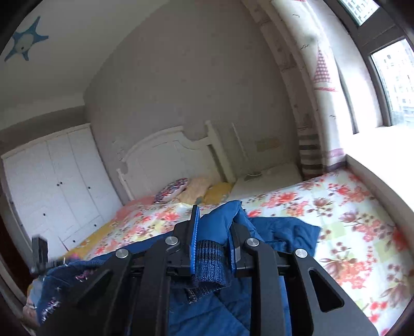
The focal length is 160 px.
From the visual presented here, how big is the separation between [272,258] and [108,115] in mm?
2465

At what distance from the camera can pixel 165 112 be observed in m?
1.51

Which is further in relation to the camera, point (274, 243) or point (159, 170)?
point (159, 170)

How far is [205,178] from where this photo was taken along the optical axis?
1.50 metres

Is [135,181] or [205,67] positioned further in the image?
[135,181]

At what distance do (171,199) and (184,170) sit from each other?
0.41m

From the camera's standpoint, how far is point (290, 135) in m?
1.15

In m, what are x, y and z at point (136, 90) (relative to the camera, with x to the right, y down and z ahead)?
(-0.831, -0.941, 1.553)

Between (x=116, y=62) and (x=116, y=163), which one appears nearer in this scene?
(x=116, y=62)

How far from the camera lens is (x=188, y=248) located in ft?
0.24

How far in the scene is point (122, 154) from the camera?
1.98 meters

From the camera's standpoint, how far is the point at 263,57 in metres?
0.98

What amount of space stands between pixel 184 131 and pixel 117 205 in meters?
1.87

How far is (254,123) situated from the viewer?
1229 mm

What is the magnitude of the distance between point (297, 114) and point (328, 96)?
0.49 metres

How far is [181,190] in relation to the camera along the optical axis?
1354mm

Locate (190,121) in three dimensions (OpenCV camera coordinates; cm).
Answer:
(-15.9, -45.9, 143.9)
